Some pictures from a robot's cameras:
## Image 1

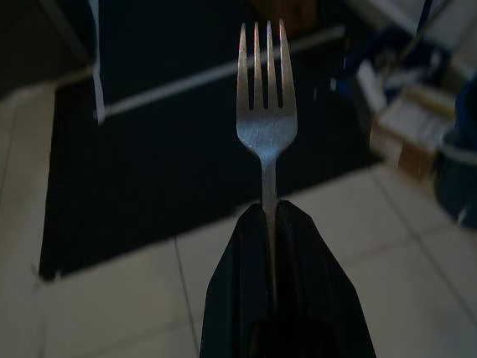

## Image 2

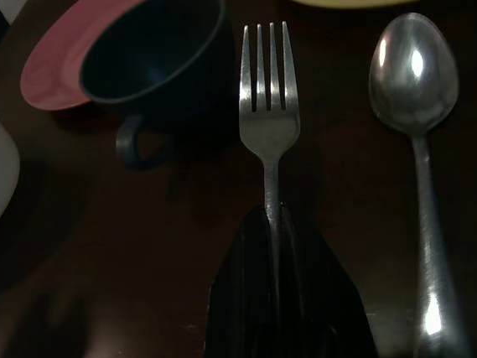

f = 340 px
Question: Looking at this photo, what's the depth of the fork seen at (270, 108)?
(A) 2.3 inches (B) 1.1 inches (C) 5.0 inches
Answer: (C) 5.0 inches

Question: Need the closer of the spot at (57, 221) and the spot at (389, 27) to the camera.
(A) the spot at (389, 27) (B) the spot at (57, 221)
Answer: (A) the spot at (389, 27)

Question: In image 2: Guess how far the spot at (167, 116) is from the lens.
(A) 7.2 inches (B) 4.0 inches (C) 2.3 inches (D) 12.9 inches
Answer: (A) 7.2 inches

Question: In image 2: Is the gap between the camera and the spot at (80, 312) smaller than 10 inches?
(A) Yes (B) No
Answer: (A) Yes

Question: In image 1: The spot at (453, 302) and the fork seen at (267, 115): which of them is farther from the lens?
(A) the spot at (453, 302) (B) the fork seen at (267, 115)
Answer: (A) the spot at (453, 302)

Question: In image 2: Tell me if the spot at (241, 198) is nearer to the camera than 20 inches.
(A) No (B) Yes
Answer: (B) Yes

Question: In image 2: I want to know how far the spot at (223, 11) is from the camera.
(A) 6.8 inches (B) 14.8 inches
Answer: (A) 6.8 inches

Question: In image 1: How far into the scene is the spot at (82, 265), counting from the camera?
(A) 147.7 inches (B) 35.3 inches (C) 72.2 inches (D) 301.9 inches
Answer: (B) 35.3 inches

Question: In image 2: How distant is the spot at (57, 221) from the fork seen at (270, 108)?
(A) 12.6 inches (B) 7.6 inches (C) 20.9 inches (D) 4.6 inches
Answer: (B) 7.6 inches

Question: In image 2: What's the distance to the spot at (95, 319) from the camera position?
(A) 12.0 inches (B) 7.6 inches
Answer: (B) 7.6 inches

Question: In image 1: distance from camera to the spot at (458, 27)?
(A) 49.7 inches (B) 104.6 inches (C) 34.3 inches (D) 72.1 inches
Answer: (C) 34.3 inches

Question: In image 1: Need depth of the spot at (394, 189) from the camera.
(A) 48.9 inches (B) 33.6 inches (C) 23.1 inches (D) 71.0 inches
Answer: (B) 33.6 inches

